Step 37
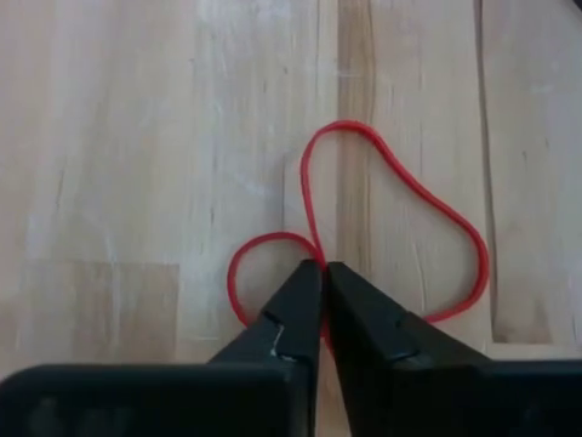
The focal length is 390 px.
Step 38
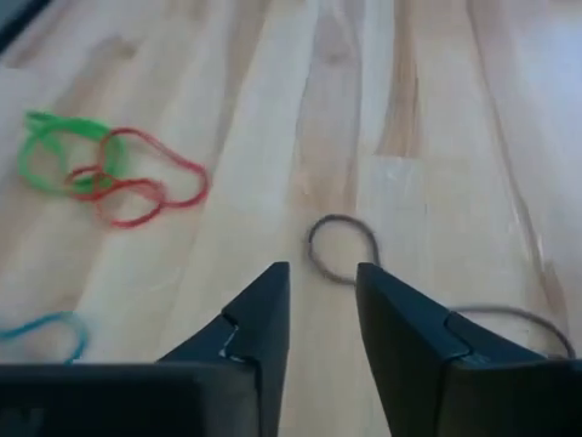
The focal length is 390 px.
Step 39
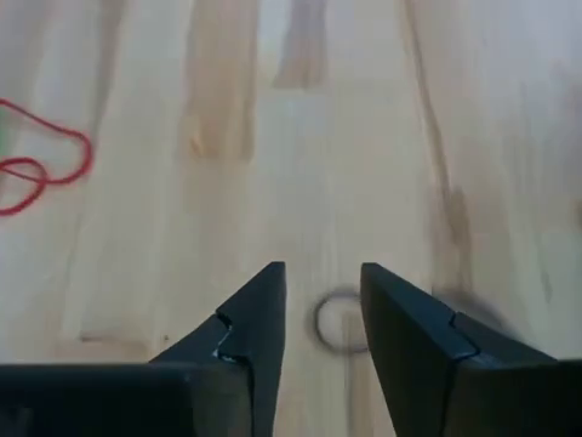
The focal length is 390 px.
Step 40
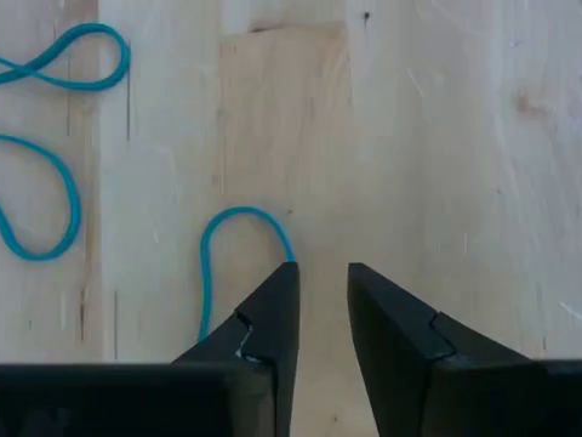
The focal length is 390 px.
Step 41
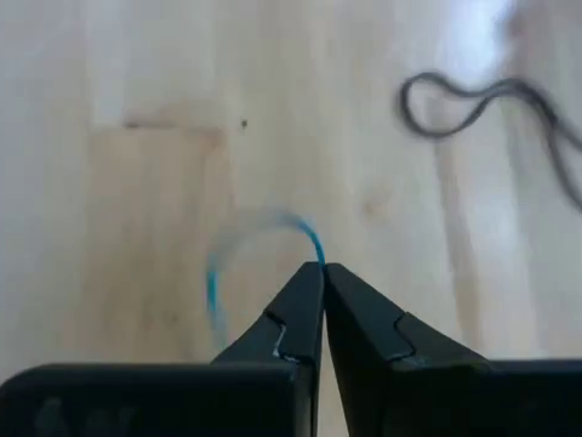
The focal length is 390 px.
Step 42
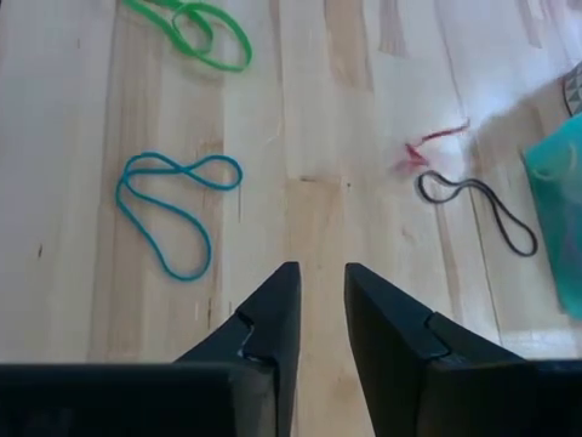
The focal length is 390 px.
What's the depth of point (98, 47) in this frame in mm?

258

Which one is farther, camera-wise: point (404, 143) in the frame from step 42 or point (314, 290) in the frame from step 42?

point (404, 143) in the frame from step 42

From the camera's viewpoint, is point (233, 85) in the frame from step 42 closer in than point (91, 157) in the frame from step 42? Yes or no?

no

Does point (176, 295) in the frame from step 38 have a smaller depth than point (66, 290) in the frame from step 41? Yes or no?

no

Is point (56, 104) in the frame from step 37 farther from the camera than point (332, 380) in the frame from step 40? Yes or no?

no

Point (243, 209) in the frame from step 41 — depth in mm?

141

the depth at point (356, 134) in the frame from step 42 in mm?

320

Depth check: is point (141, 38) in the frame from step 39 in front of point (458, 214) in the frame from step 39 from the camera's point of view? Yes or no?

no

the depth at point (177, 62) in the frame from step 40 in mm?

139

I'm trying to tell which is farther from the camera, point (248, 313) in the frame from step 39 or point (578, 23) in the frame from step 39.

point (578, 23) in the frame from step 39

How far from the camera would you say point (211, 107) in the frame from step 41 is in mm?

142

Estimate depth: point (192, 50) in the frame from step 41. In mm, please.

142

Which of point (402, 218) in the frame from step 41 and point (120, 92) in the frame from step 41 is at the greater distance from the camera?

point (402, 218) in the frame from step 41

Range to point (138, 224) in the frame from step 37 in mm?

99

